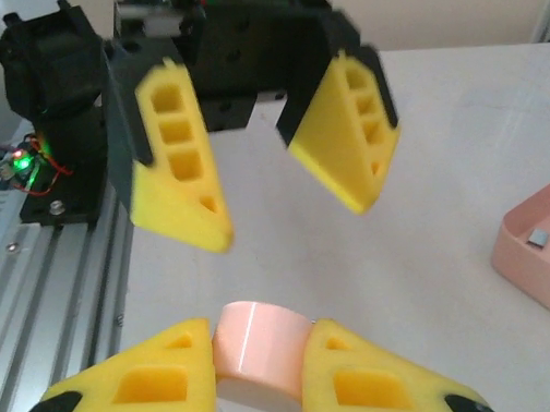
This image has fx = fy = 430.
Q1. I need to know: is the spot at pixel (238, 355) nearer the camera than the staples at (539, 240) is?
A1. Yes.

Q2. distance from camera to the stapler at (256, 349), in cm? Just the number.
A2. 7.9

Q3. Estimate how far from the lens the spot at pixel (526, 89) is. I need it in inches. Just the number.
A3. 23.5

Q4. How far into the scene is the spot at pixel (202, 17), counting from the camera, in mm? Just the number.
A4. 158

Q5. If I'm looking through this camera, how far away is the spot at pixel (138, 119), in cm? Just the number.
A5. 13.2

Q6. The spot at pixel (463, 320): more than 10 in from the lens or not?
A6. Yes.

